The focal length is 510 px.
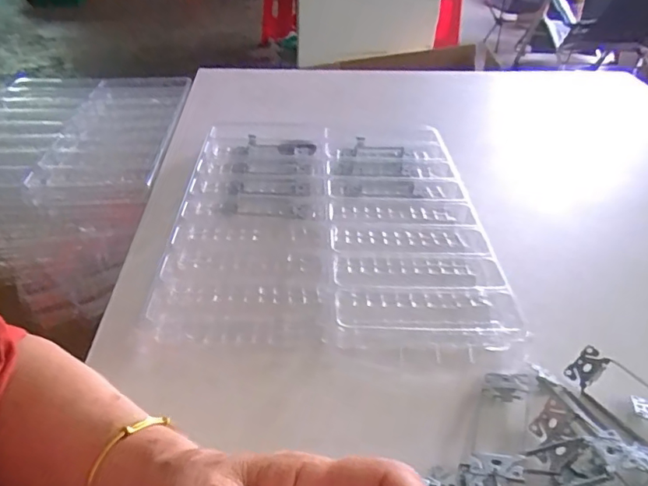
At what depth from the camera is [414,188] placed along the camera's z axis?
26.96 inches

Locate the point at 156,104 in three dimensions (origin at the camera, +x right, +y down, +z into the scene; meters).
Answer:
(-0.299, -0.246, 0.903)

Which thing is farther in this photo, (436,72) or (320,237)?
(436,72)

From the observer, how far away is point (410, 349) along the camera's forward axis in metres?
0.467

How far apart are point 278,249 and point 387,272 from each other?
123 mm

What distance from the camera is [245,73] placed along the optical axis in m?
1.042

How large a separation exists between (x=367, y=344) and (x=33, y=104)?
780 millimetres

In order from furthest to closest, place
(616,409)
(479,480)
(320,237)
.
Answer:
(320,237) > (616,409) > (479,480)

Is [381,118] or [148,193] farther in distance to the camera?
[381,118]

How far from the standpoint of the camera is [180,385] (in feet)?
1.452

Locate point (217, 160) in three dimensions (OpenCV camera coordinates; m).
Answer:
(-0.152, -0.119, 0.730)

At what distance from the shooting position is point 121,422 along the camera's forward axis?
29.9 centimetres

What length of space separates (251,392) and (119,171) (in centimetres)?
44.8

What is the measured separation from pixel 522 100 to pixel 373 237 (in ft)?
1.921

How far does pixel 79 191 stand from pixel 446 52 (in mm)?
1427

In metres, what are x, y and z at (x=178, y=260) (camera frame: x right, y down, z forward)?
(-0.154, 0.019, 0.540)

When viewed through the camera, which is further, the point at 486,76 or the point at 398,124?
the point at 486,76

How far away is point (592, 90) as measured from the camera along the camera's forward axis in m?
0.973

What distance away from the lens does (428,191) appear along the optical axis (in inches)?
26.77

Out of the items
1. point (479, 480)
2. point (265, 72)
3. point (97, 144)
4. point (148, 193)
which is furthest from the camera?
point (265, 72)

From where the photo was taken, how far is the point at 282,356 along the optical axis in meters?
0.457

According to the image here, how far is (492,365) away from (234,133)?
0.491 metres

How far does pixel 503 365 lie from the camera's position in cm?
44.5
